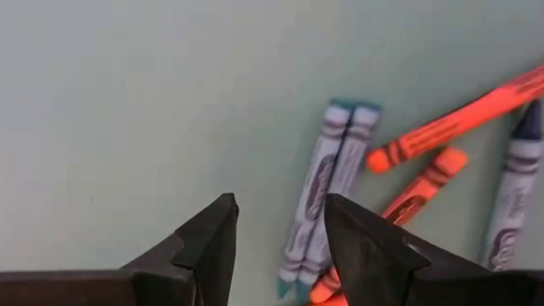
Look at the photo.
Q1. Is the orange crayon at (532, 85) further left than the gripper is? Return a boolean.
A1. False

